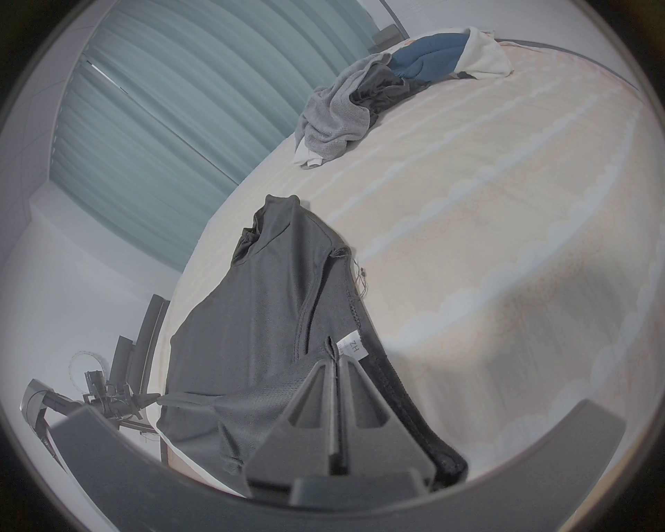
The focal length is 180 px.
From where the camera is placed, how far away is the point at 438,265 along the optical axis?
0.11m

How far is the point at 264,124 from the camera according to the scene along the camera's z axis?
110.5cm

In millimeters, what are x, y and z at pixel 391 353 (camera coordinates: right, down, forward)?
(36, 53, 101)

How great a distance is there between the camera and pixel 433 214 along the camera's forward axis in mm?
130

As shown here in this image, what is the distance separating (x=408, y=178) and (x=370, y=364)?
17.2 cm

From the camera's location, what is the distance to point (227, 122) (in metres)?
1.02

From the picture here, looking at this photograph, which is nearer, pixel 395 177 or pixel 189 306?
pixel 395 177

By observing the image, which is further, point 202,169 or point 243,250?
point 202,169

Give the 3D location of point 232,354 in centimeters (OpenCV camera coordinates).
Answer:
(-12.2, 10.7, 18.9)

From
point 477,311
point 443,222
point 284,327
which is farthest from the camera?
point 284,327

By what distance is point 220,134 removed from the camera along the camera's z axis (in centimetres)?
107.7

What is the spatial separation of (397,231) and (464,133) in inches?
6.12

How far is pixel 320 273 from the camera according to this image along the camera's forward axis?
16.0cm

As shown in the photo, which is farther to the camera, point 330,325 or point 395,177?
point 395,177

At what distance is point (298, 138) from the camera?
1.256ft

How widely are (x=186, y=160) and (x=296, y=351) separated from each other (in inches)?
74.19

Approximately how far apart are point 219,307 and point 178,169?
1767 mm

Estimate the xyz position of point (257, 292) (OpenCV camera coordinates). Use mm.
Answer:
(-95, 32, 216)

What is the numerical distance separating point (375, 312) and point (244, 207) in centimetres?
61.0

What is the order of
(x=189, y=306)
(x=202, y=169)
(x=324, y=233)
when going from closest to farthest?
(x=324, y=233) < (x=189, y=306) < (x=202, y=169)

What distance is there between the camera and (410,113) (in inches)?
9.21

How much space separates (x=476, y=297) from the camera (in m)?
0.09

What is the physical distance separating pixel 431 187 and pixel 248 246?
0.995 ft
